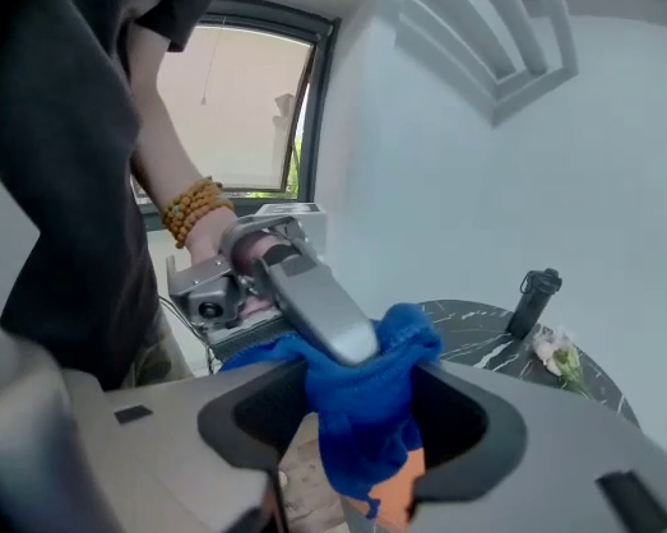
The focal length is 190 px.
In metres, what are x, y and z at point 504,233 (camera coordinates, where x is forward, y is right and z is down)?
(0.886, 1.019, -0.201)

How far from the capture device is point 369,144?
575 mm

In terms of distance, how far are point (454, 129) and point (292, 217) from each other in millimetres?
1046

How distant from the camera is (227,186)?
93.4cm

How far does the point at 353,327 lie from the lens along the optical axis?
8.6 centimetres

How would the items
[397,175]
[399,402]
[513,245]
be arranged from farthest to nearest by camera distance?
[513,245] > [397,175] > [399,402]

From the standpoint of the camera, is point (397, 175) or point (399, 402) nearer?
point (399, 402)

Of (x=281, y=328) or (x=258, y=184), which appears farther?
(x=258, y=184)

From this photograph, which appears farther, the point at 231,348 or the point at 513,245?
the point at 513,245

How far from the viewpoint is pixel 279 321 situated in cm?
13.5

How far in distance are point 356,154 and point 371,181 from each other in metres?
0.112

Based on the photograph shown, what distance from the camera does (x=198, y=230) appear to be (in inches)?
6.78

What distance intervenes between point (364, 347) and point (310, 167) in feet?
2.684

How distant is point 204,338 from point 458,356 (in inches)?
18.21

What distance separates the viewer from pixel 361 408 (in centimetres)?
7.4

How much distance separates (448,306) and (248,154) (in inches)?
44.22

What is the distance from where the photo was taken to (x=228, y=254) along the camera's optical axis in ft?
0.428

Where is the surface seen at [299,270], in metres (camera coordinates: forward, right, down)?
(0.110, -0.020, 0.003)

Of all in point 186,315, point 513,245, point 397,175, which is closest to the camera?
point 186,315

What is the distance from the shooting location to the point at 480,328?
0.442 metres

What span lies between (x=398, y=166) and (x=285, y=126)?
2.023ft

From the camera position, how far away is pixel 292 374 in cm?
9.3

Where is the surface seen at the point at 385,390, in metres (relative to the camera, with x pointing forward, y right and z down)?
(0.075, 0.022, 0.056)
